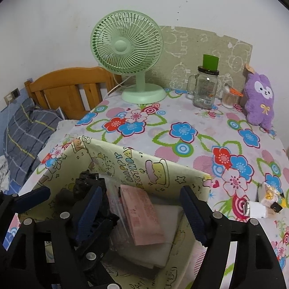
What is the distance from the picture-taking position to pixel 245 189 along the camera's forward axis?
0.22 m

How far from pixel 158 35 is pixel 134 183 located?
14.14 inches

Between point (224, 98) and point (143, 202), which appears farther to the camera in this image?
point (224, 98)

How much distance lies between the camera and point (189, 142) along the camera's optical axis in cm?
32.1

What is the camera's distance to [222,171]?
0.26 meters

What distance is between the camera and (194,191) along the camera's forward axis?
0.15 meters

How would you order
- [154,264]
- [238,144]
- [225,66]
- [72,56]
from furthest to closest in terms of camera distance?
[72,56] > [225,66] > [238,144] > [154,264]

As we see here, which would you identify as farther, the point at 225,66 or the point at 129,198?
the point at 225,66

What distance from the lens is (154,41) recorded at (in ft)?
0.94

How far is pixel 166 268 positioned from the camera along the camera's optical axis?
98 millimetres

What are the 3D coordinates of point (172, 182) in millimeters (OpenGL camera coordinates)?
(36, -47, -166)

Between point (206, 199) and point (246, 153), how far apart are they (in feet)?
0.88

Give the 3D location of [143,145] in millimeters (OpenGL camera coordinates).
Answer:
(-2, -3, -318)

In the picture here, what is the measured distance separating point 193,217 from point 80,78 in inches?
31.14

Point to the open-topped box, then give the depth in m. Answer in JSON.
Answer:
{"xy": [137, 164], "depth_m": 0.176}

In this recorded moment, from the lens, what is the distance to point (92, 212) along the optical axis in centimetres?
8.2

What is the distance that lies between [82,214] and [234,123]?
469mm

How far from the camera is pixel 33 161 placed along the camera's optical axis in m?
0.61
